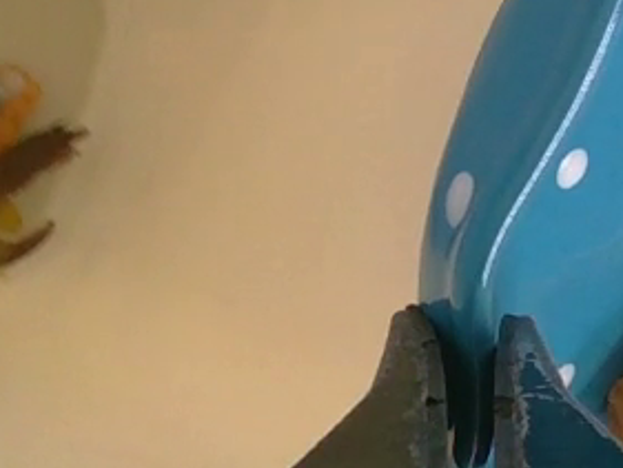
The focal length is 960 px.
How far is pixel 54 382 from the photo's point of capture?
418 mm

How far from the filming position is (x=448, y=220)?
0.415 feet

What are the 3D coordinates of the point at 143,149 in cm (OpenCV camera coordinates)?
(-7.1, -3.8, 44.1)

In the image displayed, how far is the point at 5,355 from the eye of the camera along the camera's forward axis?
1.417 ft

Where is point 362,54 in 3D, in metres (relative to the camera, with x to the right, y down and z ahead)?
(0.019, -0.064, 0.341)

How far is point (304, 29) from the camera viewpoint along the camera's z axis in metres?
0.365

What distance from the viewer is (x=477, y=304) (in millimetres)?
125

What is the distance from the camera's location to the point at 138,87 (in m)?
0.448

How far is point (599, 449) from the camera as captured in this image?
87 millimetres

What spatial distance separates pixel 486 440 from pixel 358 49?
26.5 centimetres

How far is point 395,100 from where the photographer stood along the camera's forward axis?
32.8 cm

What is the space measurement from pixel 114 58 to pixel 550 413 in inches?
15.50

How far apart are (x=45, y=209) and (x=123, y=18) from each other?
0.308ft

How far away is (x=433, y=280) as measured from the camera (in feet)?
0.422

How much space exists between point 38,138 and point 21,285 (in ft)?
0.212

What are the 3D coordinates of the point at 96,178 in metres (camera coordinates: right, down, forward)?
(-0.093, -0.025, 0.453)
